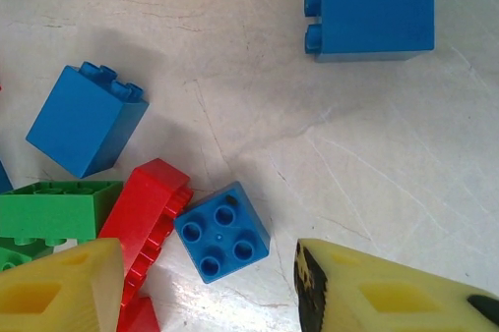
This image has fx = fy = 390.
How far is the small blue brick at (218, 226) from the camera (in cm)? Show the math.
Actual span ~ 3.3 cm
Edge pixels: (203, 199), (241, 268)
Apparent span = sqrt((241 - 203)**2 + (268 - 199)**2) = 79 px
Depth = focal length * actual span / apparent span = 390 * 3.3 / 79 = 16.3 cm
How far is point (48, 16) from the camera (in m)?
0.200
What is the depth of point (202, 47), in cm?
18.4
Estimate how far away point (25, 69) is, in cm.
20.4
